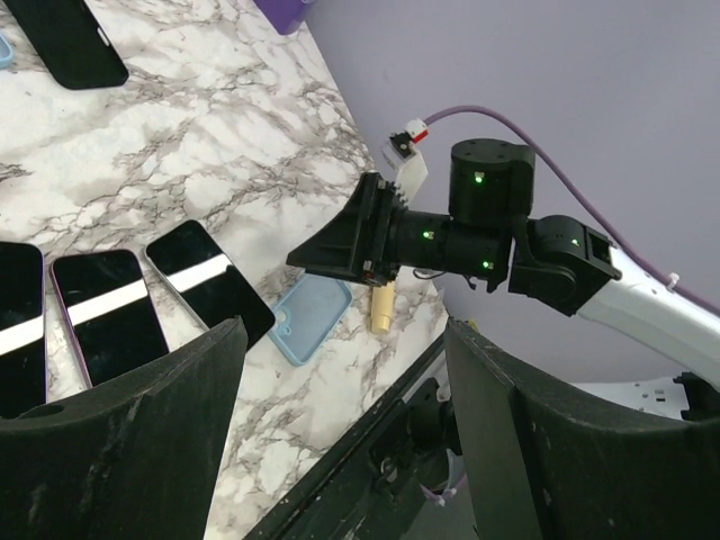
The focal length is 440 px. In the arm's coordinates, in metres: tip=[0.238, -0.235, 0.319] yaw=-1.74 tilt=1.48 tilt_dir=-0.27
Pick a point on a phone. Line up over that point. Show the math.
Phone: pixel (108, 312)
Spot straight below the gripper: (61, 450)
Error right in the picture ≈ -0.003 m
Error up in the picture ≈ 0.111 m
Picture right, in the arm's axes = (cos(yaw), sin(yaw)) = (cos(-1.74), sin(-1.74)) = (-0.168, -0.986)
Picture up, in the arm's axes = (-sin(yaw), cos(yaw)) = (0.986, -0.168)
Move = error right × picture right + error up × picture up = -0.003 × (-0.168, -0.986) + 0.111 × (0.986, -0.168) = (0.110, -0.016) m
New position = tip + move = (0.238, -0.235) + (0.110, -0.016) = (0.348, -0.251) m
Length of the move = √(0.110² + (-0.016)²) = 0.111 m
Lined up to begin with (within 0.02 m)? 0.111 ≥ 0.02, so no
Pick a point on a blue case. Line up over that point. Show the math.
Blue case: pixel (308, 312)
Spot straight below the gripper: (61, 450)
Error right in the picture ≈ 0.222 m
Error up in the picture ≈ 0.198 m
Picture right, in the arm's axes = (cos(yaw), sin(yaw)) = (cos(-1.74), sin(-1.74)) = (-0.168, -0.986)
Picture up, in the arm's axes = (-sin(yaw), cos(yaw)) = (0.986, -0.168)
Move = error right × picture right + error up × picture up = 0.222 × (-0.168, -0.986) + 0.198 × (0.986, -0.168) = (0.158, -0.252) m
New position = tip + move = (0.238, -0.235) + (0.158, -0.252) = (0.396, -0.487) m
Length of the move = √(0.158² + (-0.252)²) = 0.297 m
Lined up to begin with (within 0.02 m)? 0.297 ≥ 0.02, so no
